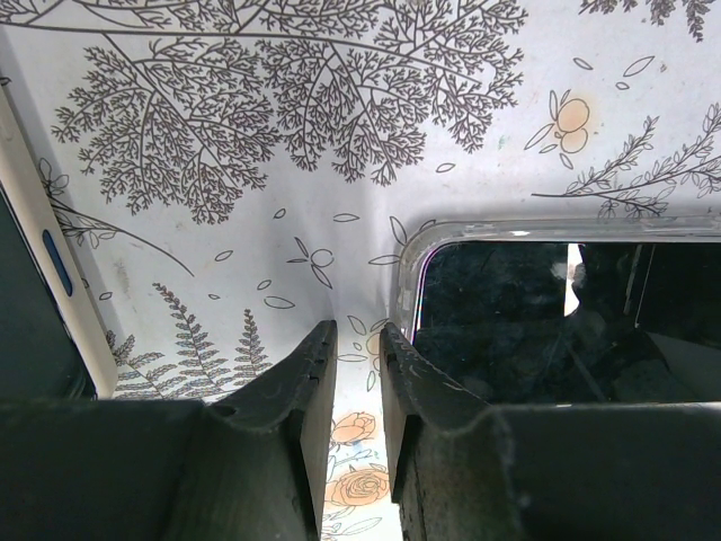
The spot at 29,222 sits 0.10m from the camera.
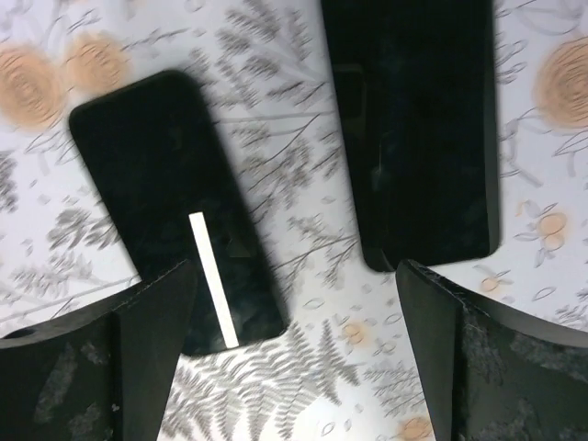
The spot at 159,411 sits 0.11m from the camera.
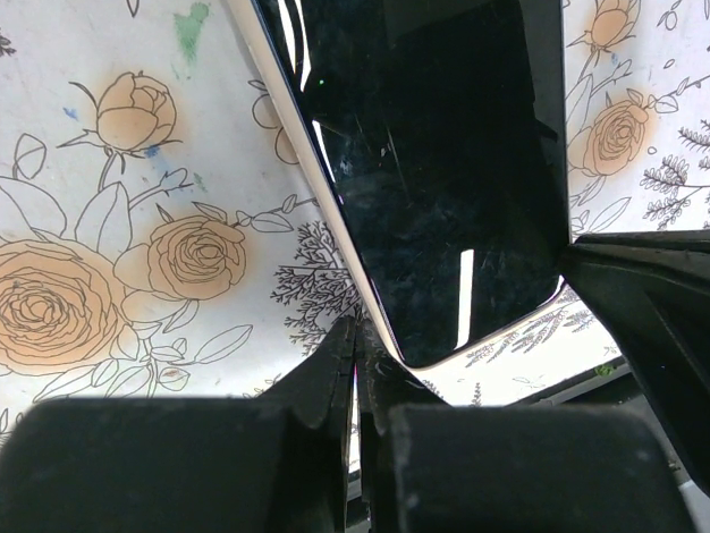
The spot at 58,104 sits 0.10m from the camera.
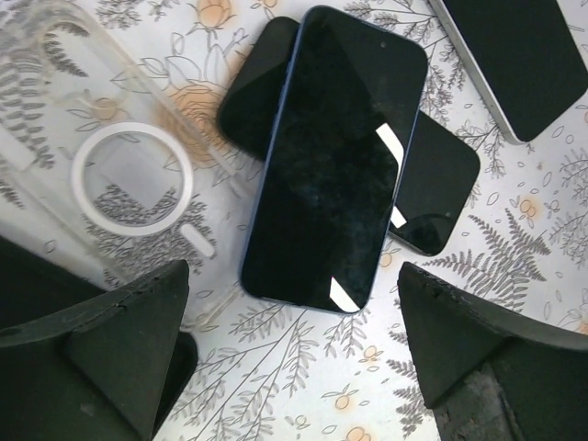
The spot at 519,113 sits 0.22m from the camera.
